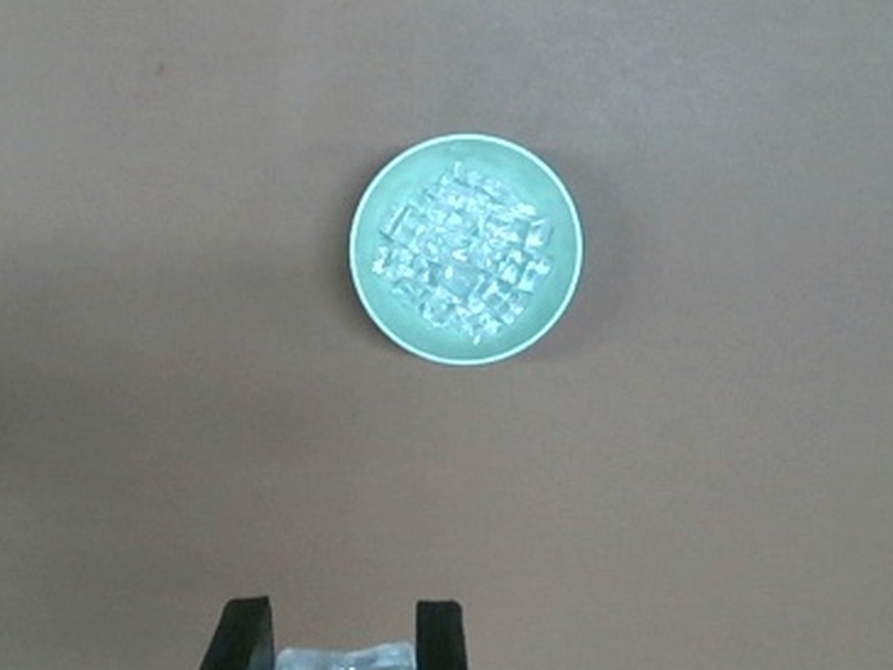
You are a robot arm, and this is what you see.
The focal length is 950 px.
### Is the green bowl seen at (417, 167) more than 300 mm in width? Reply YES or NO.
NO

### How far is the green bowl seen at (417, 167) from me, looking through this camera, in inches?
22.6

